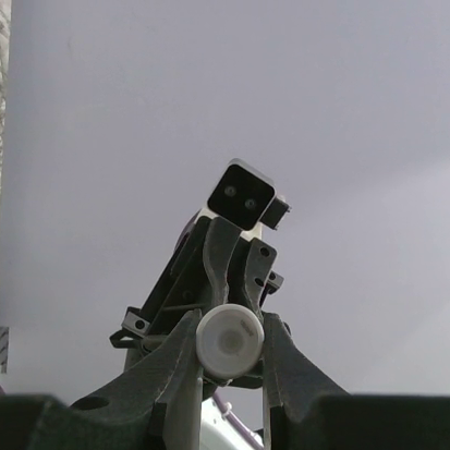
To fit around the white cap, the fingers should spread 1.9 cm.
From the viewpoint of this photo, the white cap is 11.7 cm away.
